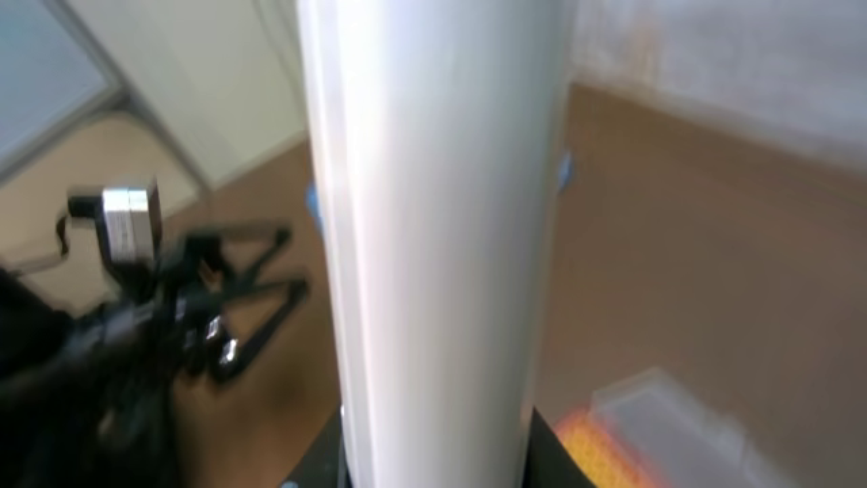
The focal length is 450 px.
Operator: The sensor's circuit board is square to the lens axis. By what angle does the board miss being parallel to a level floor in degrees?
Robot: 48
